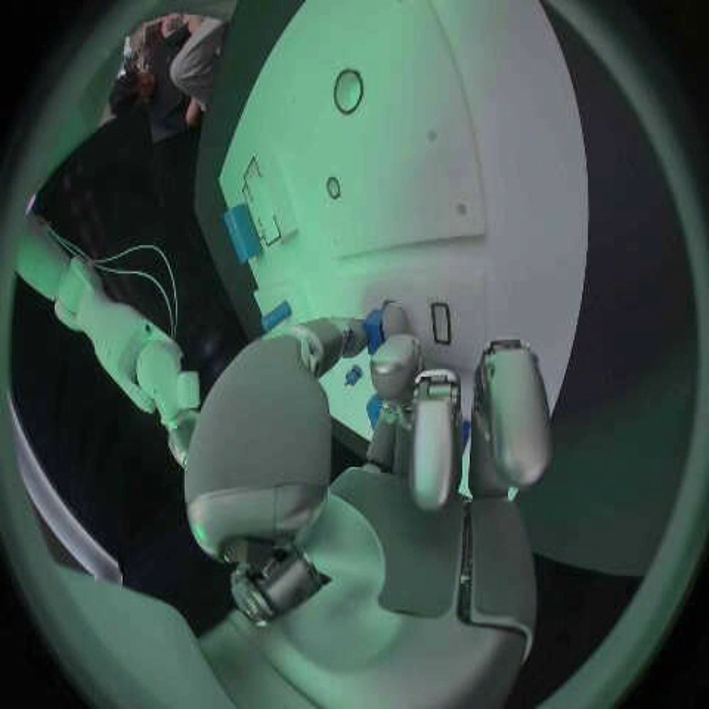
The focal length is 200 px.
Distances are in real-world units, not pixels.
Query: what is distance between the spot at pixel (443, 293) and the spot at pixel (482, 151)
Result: Around 65 mm.
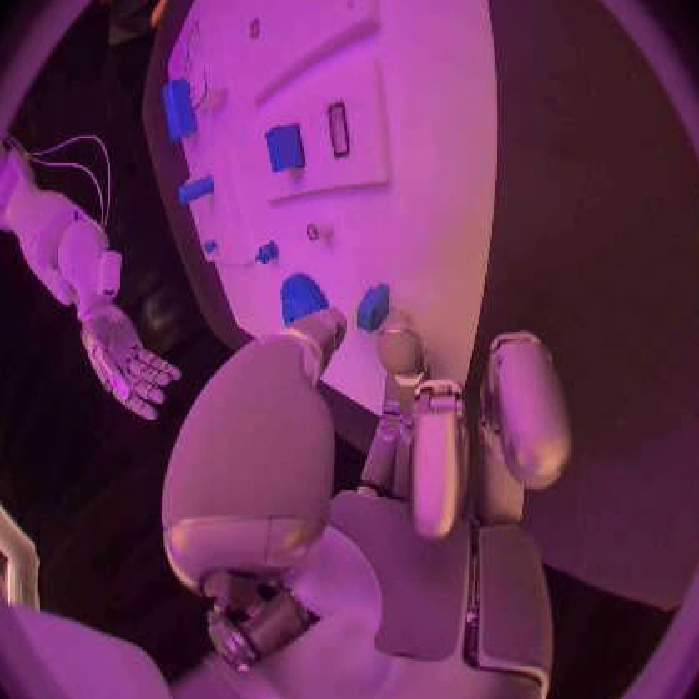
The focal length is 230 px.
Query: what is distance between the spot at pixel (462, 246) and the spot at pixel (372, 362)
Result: Around 109 mm.
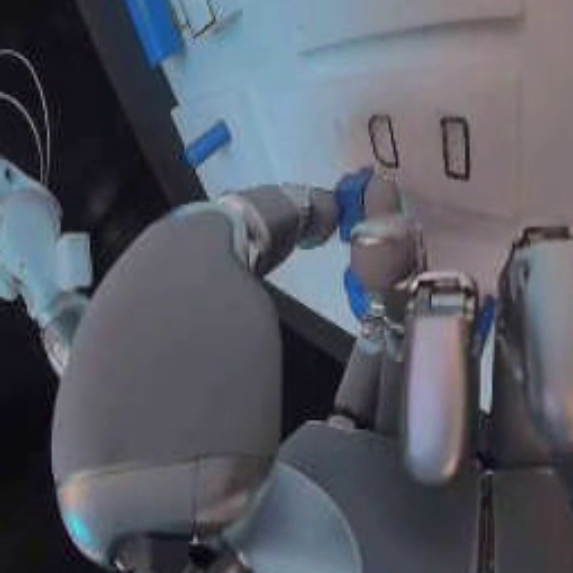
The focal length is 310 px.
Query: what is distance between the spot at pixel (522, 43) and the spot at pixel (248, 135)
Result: Around 199 mm.
